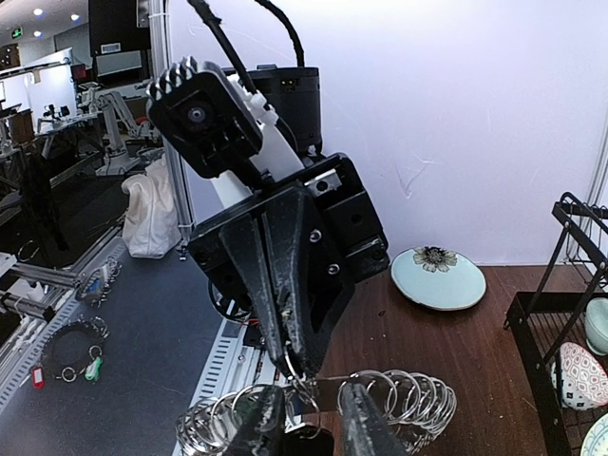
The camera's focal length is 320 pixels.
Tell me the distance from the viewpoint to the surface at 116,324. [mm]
I'd say 508 millimeters.
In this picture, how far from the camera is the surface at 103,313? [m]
Looks like 0.528 meters.
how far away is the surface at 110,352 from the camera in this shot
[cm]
That's 45.2 centimeters.
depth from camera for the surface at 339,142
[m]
0.638 meters, roughly.
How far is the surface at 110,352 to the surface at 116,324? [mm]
Looks like 69 millimeters.
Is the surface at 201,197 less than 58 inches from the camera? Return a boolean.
true
